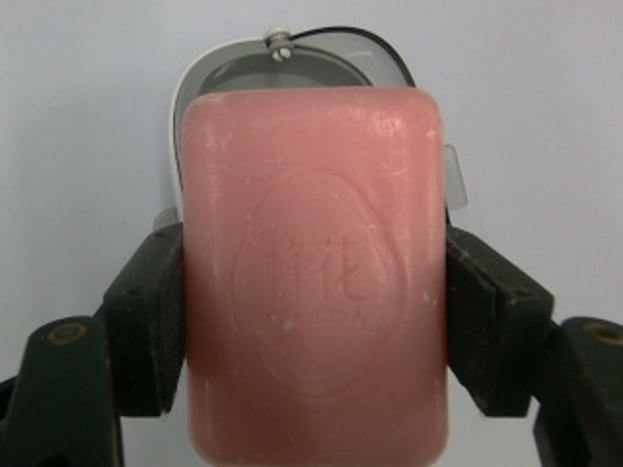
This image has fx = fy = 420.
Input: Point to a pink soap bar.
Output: (314, 292)
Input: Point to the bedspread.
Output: No bedspread in view
